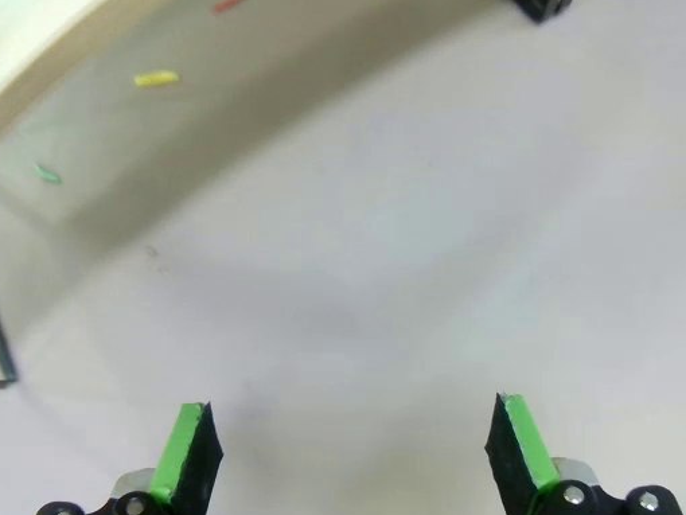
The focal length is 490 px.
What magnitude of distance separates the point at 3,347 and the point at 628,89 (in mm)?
430

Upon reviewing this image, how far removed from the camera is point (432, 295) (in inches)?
9.50

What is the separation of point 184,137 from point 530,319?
21.6 cm

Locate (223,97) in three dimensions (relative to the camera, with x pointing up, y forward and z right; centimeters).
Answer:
(9.4, 27.1, -6.9)

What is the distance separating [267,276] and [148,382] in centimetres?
9.2

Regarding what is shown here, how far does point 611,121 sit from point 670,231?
7.0 cm

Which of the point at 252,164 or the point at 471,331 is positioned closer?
the point at 471,331

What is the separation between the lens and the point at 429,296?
0.241 meters

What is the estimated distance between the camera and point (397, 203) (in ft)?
0.818

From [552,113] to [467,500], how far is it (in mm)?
212

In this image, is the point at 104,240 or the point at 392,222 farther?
the point at 104,240

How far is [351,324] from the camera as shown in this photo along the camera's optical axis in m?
0.245

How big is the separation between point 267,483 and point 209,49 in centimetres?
25.6

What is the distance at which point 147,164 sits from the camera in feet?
0.893

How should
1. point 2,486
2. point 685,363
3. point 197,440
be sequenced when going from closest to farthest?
point 197,440 < point 685,363 < point 2,486

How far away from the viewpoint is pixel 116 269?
0.875 feet

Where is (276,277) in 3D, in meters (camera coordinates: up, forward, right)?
(-0.010, 0.253, -0.035)

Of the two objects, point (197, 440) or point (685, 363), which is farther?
point (685, 363)

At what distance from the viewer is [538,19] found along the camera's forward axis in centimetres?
25.0

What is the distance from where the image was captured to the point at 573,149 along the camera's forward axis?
24.1 centimetres

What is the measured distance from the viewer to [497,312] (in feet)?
0.774

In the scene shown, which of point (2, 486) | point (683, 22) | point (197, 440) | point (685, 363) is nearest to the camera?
point (197, 440)

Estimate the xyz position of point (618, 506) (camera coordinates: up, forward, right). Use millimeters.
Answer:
(-56, 89, 63)
